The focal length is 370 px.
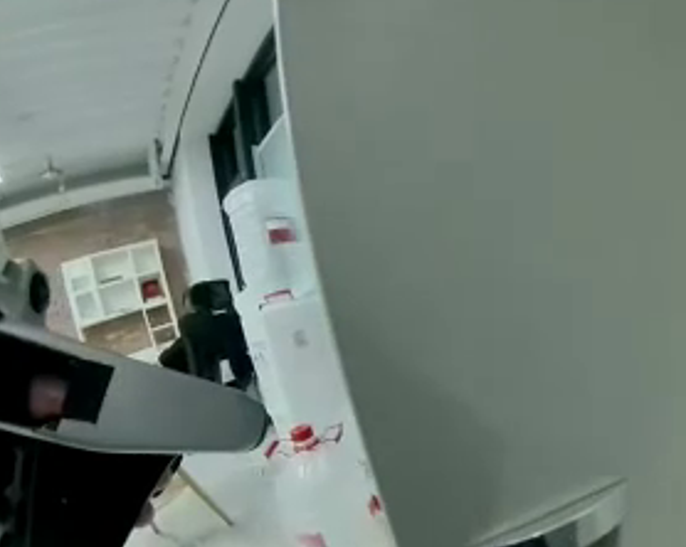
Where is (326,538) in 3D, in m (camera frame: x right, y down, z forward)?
(-0.095, 0.730, 0.912)

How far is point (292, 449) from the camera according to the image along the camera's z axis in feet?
3.400

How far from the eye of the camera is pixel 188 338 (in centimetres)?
237.8

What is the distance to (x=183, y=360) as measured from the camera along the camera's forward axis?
2449 millimetres

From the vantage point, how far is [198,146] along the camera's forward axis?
3.564 m

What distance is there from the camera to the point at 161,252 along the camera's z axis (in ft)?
13.427

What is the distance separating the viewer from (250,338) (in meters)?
1.580

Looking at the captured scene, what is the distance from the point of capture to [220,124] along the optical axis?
3497mm

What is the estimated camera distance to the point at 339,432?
1031mm

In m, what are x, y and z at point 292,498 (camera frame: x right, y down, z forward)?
(-0.182, 0.621, 0.974)

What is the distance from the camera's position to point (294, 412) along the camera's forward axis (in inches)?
55.10
